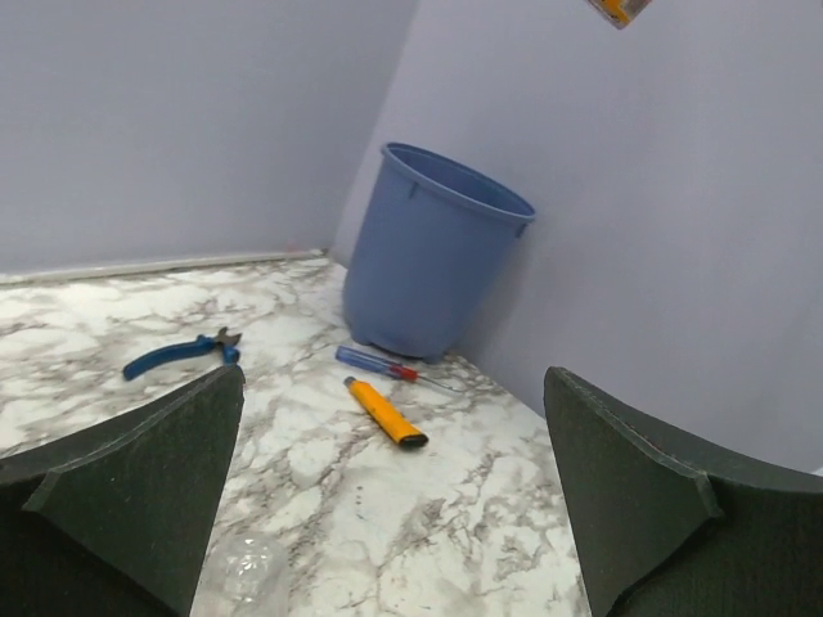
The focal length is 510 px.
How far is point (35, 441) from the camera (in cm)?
42.6
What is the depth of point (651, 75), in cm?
67.8
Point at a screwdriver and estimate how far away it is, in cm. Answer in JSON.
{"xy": [350, 356], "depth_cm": 71.2}
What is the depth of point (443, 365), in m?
0.819
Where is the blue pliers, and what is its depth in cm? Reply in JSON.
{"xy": [203, 346], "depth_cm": 59.7}
